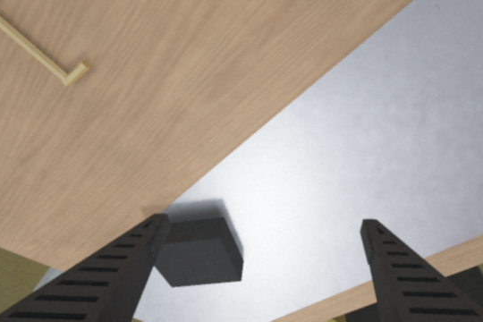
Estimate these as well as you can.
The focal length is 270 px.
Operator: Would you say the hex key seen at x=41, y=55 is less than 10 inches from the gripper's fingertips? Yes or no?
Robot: Yes.
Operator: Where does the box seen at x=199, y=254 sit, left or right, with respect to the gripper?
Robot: left
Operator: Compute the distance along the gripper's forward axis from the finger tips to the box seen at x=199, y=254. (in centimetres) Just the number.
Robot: 9.2
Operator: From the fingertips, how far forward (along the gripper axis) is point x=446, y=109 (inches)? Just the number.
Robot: 4.6
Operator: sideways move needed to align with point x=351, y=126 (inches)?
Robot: 2.2 to the right
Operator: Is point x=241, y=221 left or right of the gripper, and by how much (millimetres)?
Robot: 40 to the left
